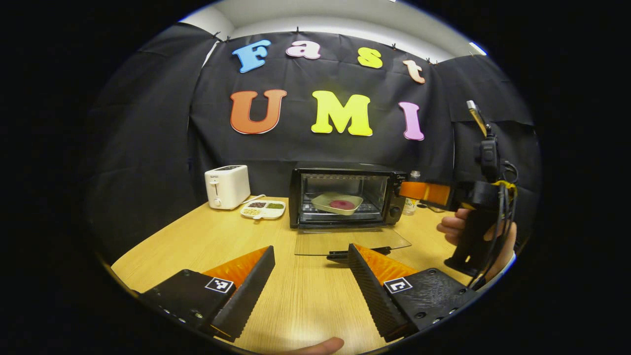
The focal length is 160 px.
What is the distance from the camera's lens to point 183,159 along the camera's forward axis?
611 mm

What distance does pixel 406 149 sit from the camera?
774 mm

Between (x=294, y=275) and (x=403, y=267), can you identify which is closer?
(x=403, y=267)

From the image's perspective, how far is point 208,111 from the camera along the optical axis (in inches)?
24.56

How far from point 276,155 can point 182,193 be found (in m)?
0.576

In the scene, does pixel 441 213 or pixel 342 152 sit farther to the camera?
pixel 342 152

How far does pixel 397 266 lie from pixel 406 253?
11.16 inches

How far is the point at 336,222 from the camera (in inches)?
16.38

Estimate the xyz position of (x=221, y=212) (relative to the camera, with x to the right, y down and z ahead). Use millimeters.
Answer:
(-323, 124, 478)

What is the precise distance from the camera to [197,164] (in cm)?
69.0

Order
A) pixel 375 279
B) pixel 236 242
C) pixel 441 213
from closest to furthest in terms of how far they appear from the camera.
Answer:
pixel 375 279 < pixel 236 242 < pixel 441 213

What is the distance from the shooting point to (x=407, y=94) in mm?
708

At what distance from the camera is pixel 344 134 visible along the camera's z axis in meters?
0.745

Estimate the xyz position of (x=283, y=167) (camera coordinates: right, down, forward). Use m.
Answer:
(-0.146, -0.076, 0.751)

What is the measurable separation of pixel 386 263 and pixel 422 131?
0.980m

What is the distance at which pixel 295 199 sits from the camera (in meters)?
0.390

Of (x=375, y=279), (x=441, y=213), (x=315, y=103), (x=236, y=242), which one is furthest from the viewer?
(x=315, y=103)

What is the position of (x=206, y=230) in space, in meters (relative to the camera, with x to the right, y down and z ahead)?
(-0.301, 0.158, 0.348)

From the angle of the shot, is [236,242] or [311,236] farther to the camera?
[311,236]

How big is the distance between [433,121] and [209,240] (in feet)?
4.111

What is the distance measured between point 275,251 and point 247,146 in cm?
59.1

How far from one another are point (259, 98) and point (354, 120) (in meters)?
0.501

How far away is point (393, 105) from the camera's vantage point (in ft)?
2.380
